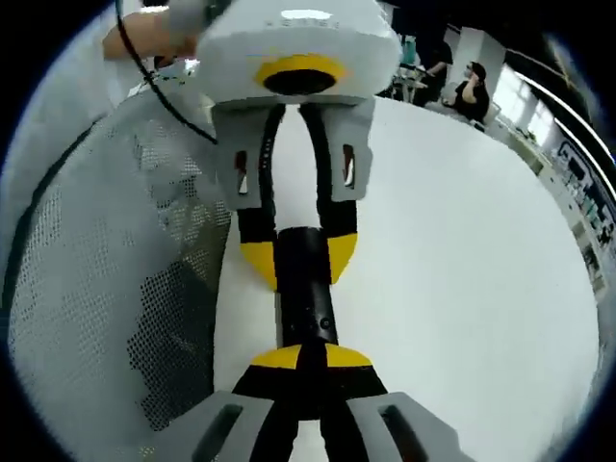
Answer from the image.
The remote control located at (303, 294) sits 6 in from the camera.
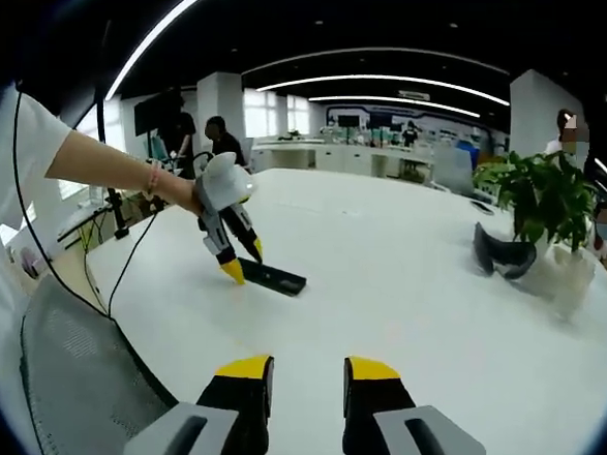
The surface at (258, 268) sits 15 in from the camera.
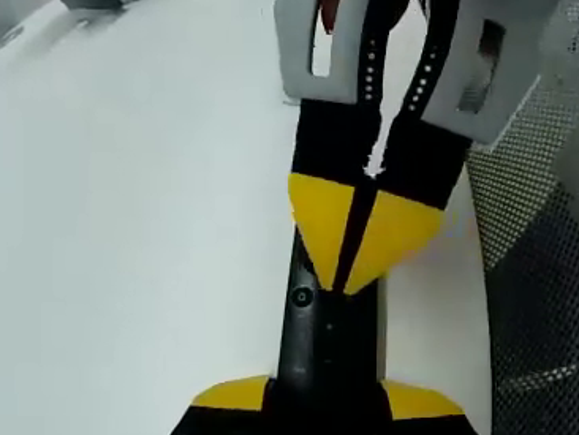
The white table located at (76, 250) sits 7 in from the camera.
